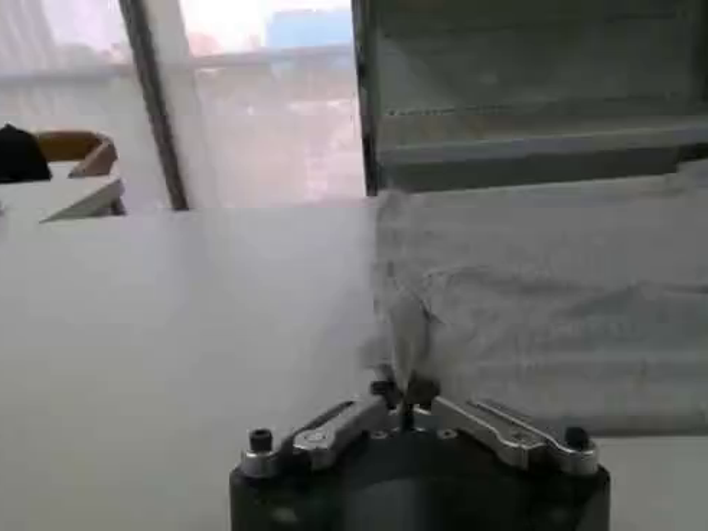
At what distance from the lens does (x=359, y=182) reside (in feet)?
5.452

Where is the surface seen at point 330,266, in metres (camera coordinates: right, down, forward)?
(-0.017, 0.001, 0.355)

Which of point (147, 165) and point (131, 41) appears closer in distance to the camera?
point (131, 41)

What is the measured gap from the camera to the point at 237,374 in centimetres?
24.7

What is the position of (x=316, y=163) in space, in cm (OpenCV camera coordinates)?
(-12.7, -35.0, 165.5)

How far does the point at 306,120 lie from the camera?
5.229ft

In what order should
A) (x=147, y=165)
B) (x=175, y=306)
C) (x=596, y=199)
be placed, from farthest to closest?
(x=147, y=165) → (x=596, y=199) → (x=175, y=306)

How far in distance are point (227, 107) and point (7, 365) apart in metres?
1.459

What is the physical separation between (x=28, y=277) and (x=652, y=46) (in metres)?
1.515

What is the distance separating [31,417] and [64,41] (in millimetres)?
1720

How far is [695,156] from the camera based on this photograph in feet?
4.335

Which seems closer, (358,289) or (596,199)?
(358,289)

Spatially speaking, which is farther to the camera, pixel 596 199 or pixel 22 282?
pixel 596 199

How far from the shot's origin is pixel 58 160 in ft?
5.100

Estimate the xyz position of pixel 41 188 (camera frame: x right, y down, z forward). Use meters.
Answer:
(-0.437, -0.108, 0.682)

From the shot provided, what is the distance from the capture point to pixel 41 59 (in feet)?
5.206

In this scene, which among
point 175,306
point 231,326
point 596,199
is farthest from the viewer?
point 596,199

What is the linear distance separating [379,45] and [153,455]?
128.8cm

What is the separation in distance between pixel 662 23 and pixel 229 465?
154.9 cm

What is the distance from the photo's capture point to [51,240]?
470 mm

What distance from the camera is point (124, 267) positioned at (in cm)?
39.0

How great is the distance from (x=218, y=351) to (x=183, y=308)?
2.53 inches

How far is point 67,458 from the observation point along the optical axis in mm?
208
